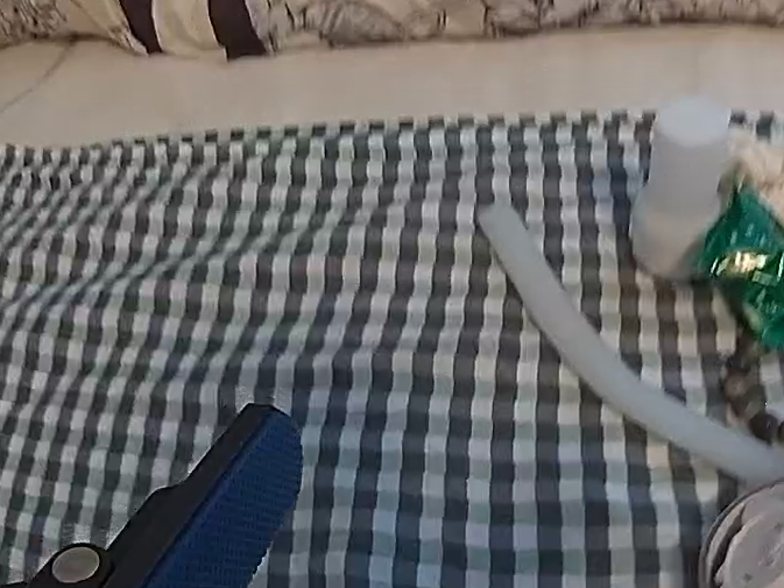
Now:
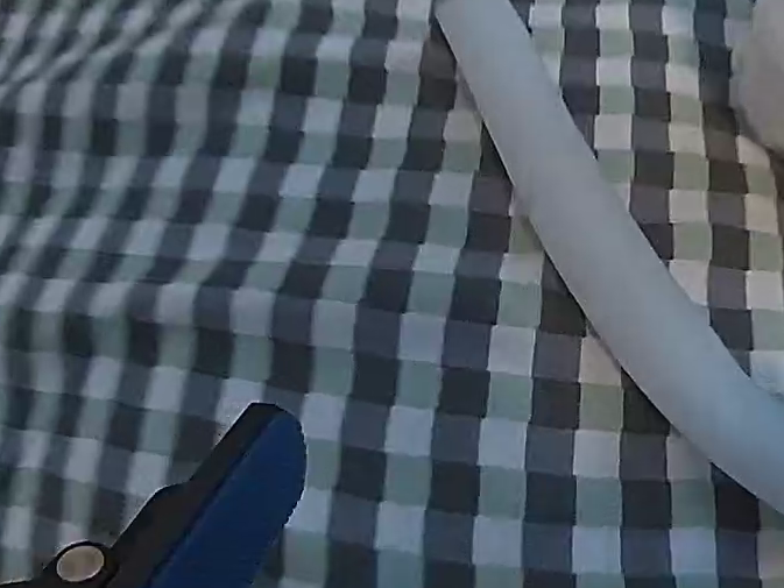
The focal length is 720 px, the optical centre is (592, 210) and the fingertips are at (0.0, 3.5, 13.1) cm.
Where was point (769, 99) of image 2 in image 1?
[647, 251]
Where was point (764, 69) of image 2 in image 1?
[641, 236]
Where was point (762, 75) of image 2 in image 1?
[641, 239]
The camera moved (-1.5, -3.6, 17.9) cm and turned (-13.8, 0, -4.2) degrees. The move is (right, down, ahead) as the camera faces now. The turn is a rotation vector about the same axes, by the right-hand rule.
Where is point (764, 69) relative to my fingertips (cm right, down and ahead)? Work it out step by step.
Same point in image 1: (641, 236)
Lens distortion: small
Without the rotation = (641, 236) rotated by (13.8, 0, 4.2) degrees = (646, 64)
Disparity in x = 646 − 764 = -118 px
Pixels from centre = 646 − 592 = 54 px
Depth = (focal length × move right − pixels from centre × move ahead) / disparity = (720 × (-1.5) − 54 × 17.9) / (-118) = (-1080 − 966.6) / (-118) = -2046.6 / (-118) = 17.3 cm
Right of the camera ≈ 4.3 cm
Down from the camera ≈ -3.5 cm
Offset = (right, down, depth) − fingertips = (4.3, -3.5, 17.3) − (0.0, 3.5, 13.1) = (4.3, -7.0, 4.2) cm
Would closing now pinch that exact spot? no
